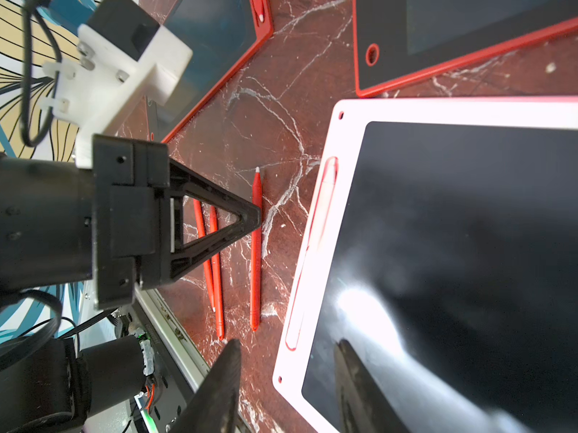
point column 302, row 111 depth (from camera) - 171 millimeters.
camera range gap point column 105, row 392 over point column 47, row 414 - 47 millimeters.
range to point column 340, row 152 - 148 millimeters.
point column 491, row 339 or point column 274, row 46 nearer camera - Point column 491, row 339.
